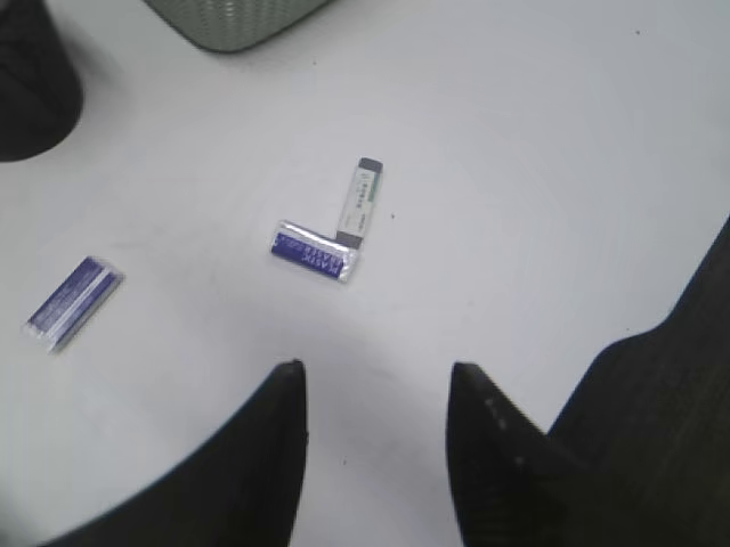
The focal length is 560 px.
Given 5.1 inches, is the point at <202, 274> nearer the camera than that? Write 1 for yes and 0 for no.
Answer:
0
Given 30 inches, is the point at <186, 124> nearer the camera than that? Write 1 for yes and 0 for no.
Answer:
1
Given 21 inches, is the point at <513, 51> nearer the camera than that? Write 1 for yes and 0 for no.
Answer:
1
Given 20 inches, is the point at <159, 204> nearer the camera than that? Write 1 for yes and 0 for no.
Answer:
1
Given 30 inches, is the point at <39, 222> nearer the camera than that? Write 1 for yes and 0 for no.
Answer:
1
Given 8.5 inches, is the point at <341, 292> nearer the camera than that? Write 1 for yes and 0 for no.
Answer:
0
